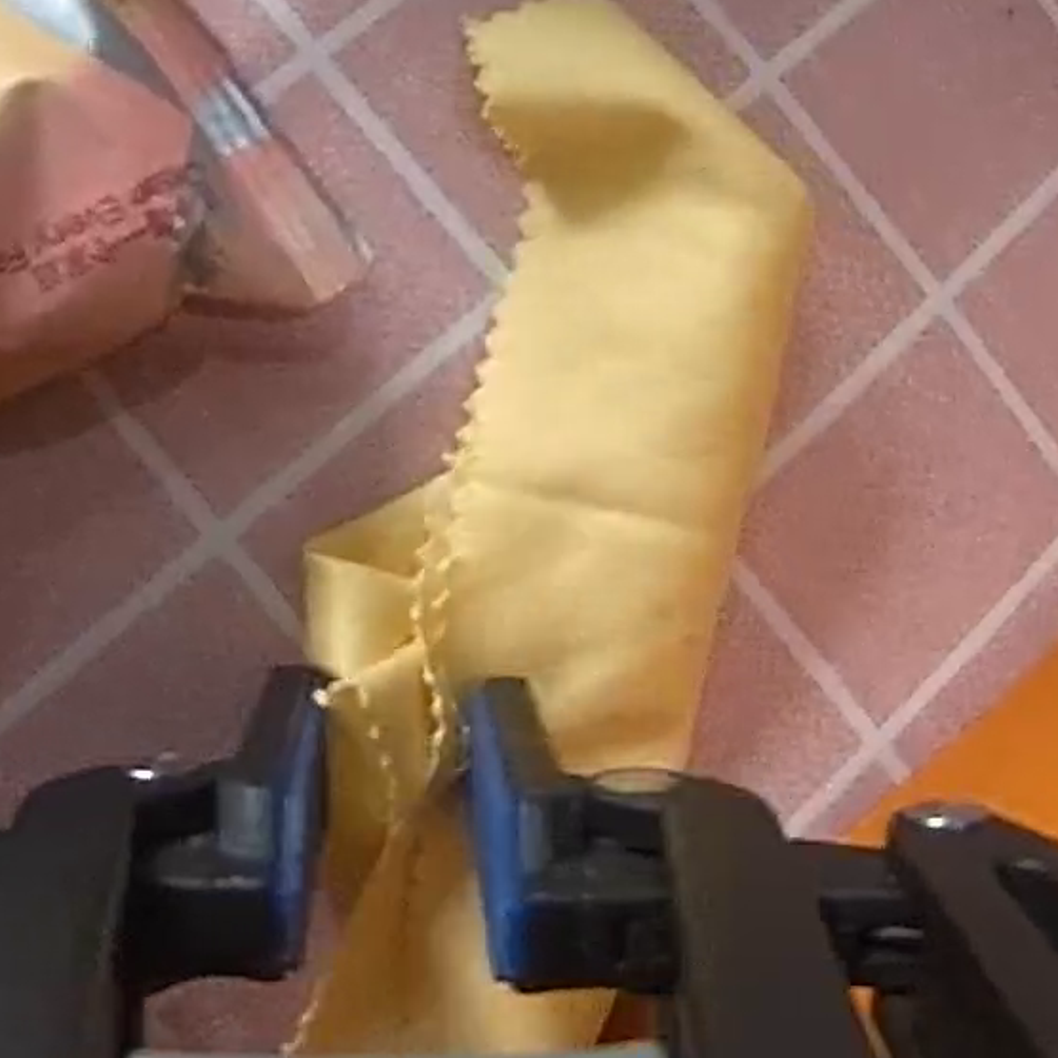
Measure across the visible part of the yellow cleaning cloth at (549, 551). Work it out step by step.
Physical size: about 4.2 cm
Edges: (378, 507), (724, 596)
Apparent size = sqrt((724 - 378)^2 + (596 - 507)^2) = 357 px
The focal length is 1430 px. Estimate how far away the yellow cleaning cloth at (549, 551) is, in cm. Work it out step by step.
Depth = focal length * physical size / apparent size = 1430 * 4.2 / 357 = 16.8 cm
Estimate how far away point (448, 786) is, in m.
0.157
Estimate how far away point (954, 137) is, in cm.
18.6
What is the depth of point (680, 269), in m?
0.167
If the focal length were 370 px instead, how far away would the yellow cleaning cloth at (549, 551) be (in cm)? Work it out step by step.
Depth = focal length * physical size / apparent size = 370 * 4.2 / 357 = 4.4 cm
